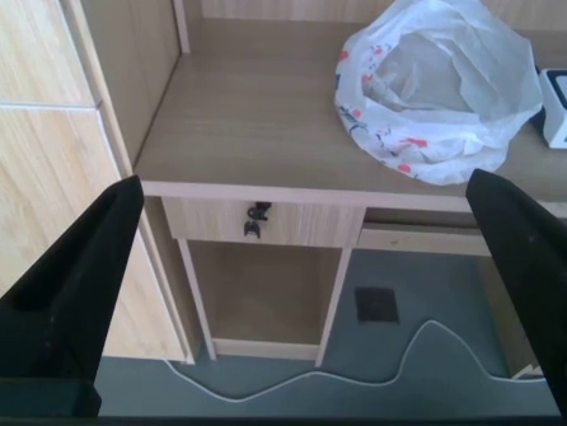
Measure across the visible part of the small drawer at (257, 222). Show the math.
True size ≈ 28.5 cm
Edges: (168, 219), (360, 227)
Size in the image = sqrt((360 - 168)^2 + (227 - 219)^2) = 192 px
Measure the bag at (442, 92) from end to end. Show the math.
True size ≈ 26.5 cm
Edges: (365, 28), (506, 145)
Size in the image = sqrt((506 - 365)^2 + (145 - 28)^2) = 183 px
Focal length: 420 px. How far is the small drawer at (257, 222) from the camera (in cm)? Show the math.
Depth = focal length * true size / size in the image = 420 * 28.5 / 192 = 62.3 cm
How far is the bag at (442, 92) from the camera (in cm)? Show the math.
Depth = focal length * true size / size in the image = 420 * 26.5 / 183 = 60.8 cm
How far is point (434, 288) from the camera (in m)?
1.176
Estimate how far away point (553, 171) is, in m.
0.572
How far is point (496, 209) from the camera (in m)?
0.114
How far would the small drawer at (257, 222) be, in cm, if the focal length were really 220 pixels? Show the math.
Depth = focal length * true size / size in the image = 220 * 28.5 / 192 = 32.7 cm
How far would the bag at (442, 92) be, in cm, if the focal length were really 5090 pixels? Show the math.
Depth = focal length * true size / size in the image = 5090 * 26.5 / 183 = 737.1 cm
